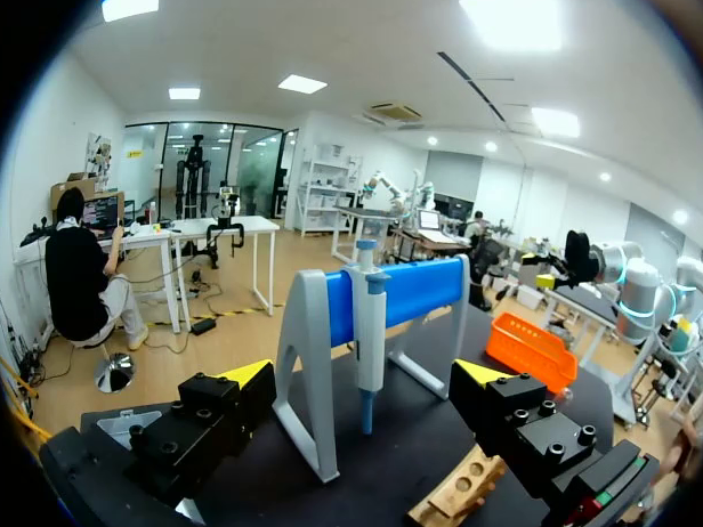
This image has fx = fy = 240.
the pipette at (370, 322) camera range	205 millimeters
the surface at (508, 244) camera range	3498 millimeters
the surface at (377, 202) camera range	5403 millimeters
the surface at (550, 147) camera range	2484 millimeters
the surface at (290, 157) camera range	5366 millimeters
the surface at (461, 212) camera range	5264 millimeters
